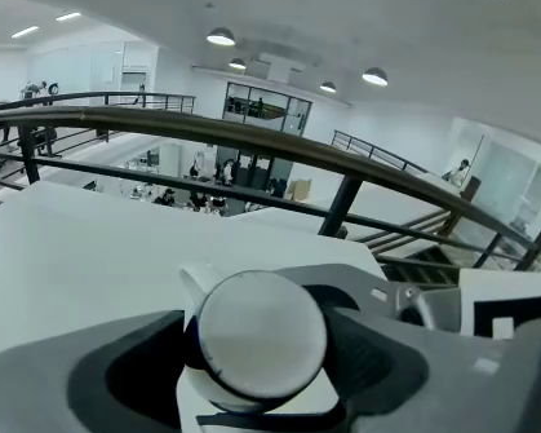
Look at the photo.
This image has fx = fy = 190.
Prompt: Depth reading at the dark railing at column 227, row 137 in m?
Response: 0.533

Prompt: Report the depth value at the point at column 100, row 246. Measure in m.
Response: 0.334

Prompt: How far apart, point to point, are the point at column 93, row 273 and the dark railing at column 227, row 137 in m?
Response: 0.475

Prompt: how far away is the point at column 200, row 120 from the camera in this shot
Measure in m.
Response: 0.511

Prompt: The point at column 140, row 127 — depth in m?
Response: 0.493

